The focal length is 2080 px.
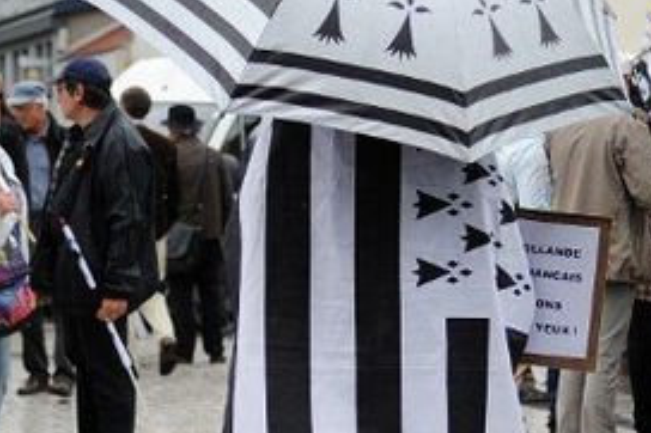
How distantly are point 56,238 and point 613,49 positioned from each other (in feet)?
16.3

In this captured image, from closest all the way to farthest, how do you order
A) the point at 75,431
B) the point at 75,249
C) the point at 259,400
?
1. the point at 259,400
2. the point at 75,249
3. the point at 75,431

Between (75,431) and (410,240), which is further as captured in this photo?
(75,431)

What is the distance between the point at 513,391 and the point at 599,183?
4.94 m

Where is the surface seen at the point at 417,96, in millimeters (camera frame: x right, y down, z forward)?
(201, -261, 4533)

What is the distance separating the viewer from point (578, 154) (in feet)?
32.2

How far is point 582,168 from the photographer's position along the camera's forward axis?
977 cm

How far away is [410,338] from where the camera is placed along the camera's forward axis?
4820 millimetres

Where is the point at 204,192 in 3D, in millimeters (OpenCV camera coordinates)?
(-912, -180, 15670)

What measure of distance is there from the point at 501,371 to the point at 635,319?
589 cm

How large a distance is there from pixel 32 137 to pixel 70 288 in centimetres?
448

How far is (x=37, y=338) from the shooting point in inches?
530

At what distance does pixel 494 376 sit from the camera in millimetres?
4866

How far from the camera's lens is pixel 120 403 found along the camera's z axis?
9.54 meters

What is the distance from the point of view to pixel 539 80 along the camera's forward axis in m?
4.67

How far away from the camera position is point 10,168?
9433 mm

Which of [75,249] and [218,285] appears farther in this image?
[218,285]

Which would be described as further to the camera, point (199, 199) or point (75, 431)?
point (199, 199)

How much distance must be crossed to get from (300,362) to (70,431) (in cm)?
696

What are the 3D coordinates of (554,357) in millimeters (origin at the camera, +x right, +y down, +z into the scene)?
(589, 364, 5391)

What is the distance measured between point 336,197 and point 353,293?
0.74 ft

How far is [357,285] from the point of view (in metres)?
4.81

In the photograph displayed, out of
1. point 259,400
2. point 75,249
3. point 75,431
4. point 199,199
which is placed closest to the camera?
point 259,400
